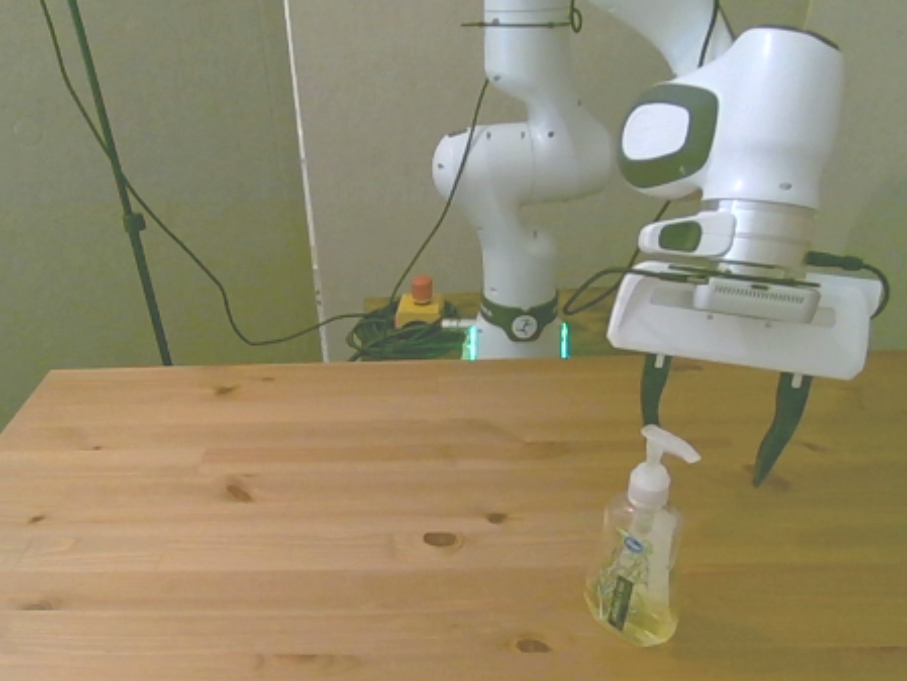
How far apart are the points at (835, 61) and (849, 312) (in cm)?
18.2
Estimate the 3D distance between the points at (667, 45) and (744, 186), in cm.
25.8
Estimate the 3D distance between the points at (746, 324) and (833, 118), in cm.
15.8
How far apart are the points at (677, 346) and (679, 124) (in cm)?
17.4
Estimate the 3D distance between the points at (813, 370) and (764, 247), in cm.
10.8
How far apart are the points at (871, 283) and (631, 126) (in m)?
0.228
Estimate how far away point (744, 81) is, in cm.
59.0
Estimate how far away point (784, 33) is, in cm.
57.3
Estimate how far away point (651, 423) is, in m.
0.662
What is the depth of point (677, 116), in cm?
62.3
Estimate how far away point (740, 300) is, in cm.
62.6
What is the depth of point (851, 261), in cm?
61.2
